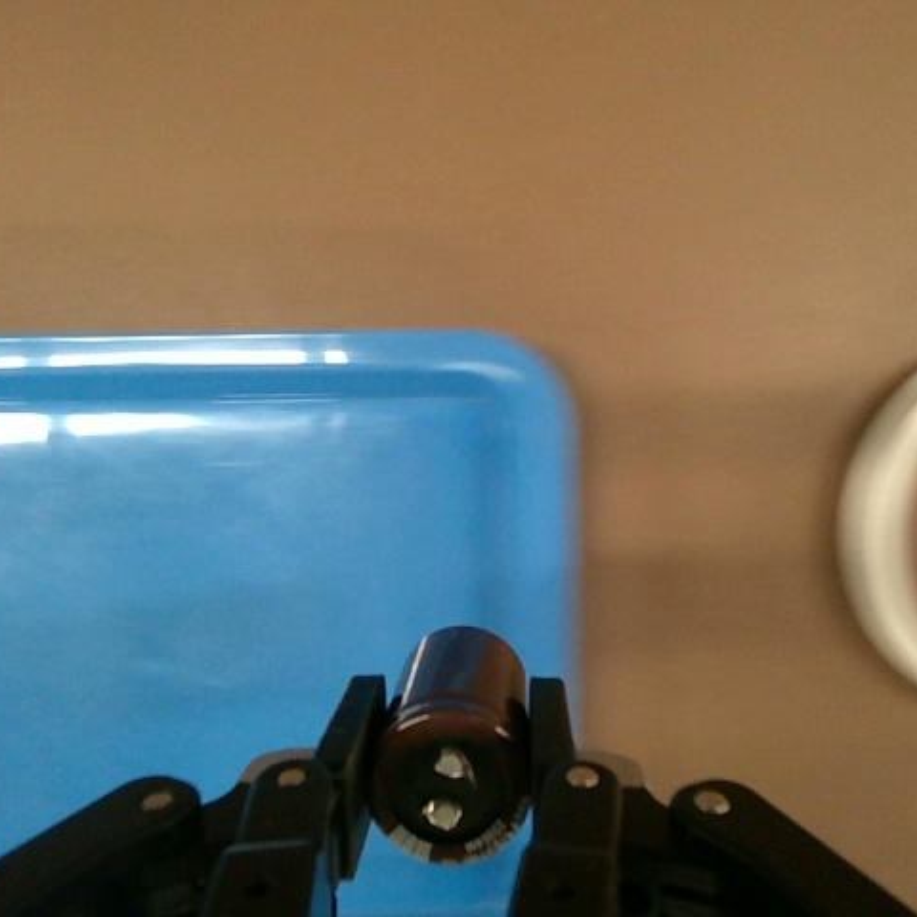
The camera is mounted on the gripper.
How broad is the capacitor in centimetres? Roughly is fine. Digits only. 3
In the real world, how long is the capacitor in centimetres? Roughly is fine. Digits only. 5
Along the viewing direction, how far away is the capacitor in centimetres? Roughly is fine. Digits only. 13
